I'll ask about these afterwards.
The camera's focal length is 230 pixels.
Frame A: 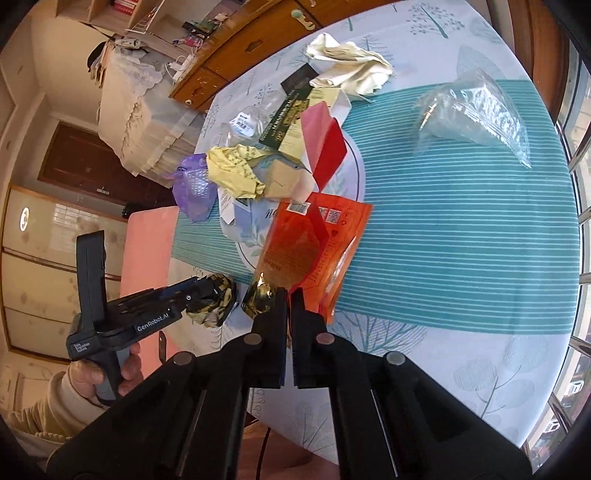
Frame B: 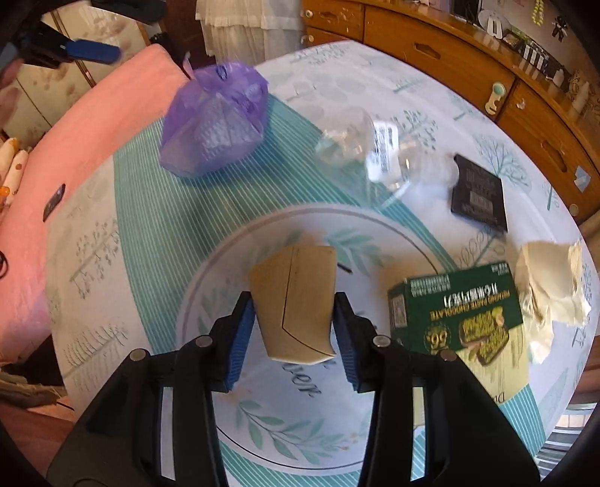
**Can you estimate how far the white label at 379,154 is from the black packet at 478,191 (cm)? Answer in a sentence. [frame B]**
The Euclidean distance from the black packet at 478,191 to the white label at 379,154 measures 11.3 cm.

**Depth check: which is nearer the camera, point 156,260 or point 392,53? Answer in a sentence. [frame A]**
In the comparison between point 156,260 and point 392,53, the closer to the camera is point 392,53.

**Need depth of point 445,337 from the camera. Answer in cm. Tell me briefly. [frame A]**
Measured from the camera, point 445,337 is 12.5 cm away.

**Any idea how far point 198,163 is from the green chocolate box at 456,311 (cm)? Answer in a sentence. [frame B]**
In the real scene, point 198,163 and the green chocolate box at 456,311 are separated by 22.2 cm, point to point.

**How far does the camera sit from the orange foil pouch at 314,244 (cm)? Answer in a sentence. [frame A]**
The z-distance from the camera to the orange foil pouch at 314,244 is 20.5 cm.

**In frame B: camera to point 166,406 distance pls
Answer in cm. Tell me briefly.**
Measured from the camera, point 166,406 is 12.2 cm away.

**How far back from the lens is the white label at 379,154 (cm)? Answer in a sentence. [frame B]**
Looking through the camera, the white label at 379,154 is about 14.9 cm away.

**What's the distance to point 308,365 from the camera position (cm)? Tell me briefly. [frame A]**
The depth of point 308,365 is 7.2 cm.

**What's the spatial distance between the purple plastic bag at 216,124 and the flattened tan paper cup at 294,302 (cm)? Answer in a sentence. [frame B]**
The purple plastic bag at 216,124 and the flattened tan paper cup at 294,302 sit about 14.9 cm from each other.

